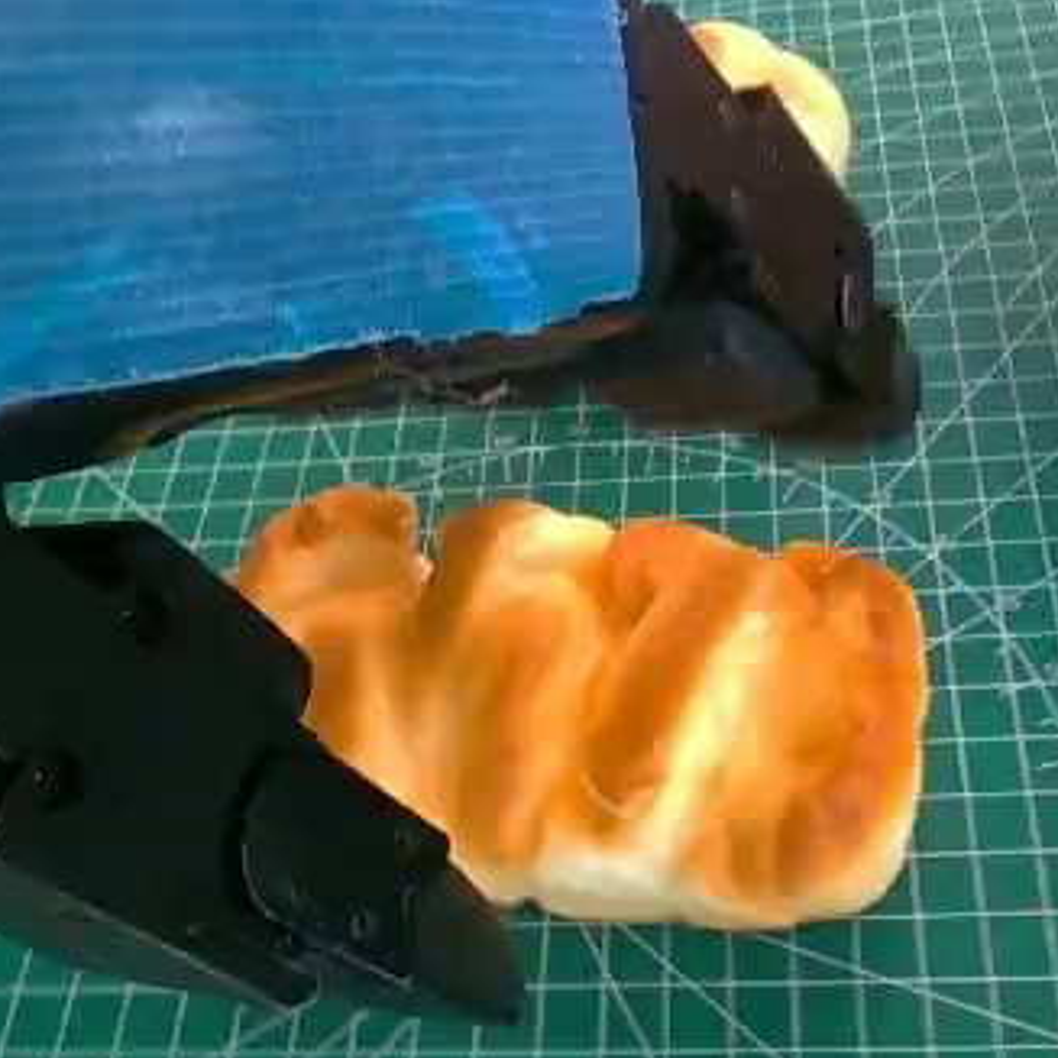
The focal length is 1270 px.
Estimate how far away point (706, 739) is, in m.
0.172
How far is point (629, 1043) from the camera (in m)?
0.187
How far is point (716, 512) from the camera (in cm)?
24.2
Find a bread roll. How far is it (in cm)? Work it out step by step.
Location: (648, 719)
Edges: (548, 907), (599, 522)
Apparent size = √((599 − 548)² + (907 − 522)²) = 388 px
Physical size ≈ 5.6 cm
Depth = focal length × physical size / apparent size = 1270 × 5.6 / 388 = 18.3 cm
